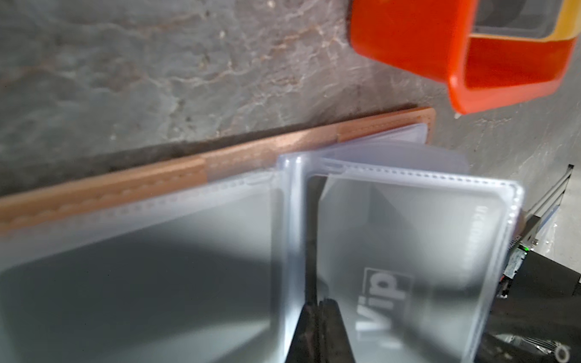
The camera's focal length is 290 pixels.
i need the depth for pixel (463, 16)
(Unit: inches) approximately 2 in
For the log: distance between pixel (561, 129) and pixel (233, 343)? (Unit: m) approximately 0.43 m
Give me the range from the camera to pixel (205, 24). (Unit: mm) approximately 63 mm
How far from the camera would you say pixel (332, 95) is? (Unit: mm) approximately 90 mm
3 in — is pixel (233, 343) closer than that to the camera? no
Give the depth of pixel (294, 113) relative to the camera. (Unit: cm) approximately 8 cm
